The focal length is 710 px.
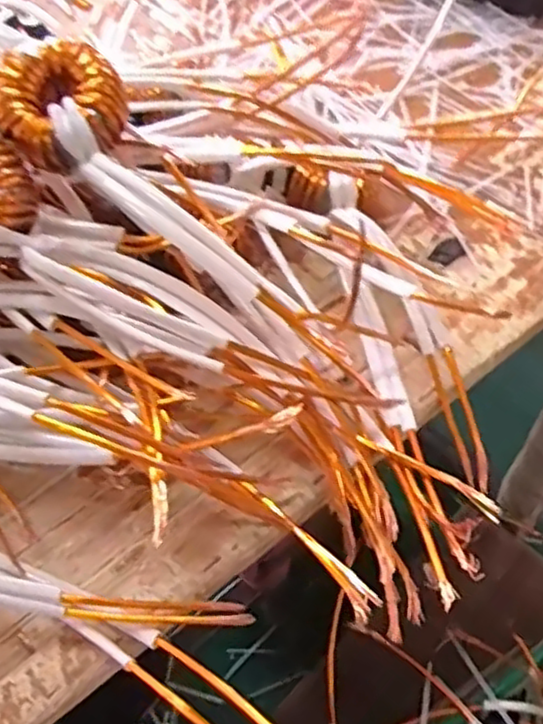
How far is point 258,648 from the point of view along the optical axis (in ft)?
3.505

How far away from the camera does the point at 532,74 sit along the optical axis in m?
0.727

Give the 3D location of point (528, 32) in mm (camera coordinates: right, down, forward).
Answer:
(264, -337, 769)

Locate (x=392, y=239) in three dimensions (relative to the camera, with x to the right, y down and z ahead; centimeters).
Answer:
(9.7, -9.8, 58.7)

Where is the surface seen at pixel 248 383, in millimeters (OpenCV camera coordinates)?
(-13, 13, 416)

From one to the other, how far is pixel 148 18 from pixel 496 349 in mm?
574

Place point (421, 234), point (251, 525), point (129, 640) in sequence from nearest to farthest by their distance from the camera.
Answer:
point (129, 640), point (251, 525), point (421, 234)

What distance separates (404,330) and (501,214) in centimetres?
14.5

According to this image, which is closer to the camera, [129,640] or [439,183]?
[129,640]

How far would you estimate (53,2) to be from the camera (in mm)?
879

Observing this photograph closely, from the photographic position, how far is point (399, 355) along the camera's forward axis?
0.512m

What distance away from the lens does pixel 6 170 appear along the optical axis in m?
0.413

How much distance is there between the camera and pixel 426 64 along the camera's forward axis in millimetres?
741

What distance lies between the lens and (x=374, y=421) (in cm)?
46.3

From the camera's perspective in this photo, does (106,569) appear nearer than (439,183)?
Yes

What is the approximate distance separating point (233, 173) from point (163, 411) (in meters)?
0.214

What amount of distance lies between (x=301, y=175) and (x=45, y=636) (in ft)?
1.219

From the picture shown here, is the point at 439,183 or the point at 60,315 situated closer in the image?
the point at 60,315

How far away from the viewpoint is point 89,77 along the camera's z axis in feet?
1.452

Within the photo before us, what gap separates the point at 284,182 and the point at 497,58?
12.75 inches

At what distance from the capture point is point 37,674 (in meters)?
0.380

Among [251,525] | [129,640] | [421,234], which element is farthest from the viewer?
[421,234]

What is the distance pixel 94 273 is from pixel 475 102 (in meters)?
0.454
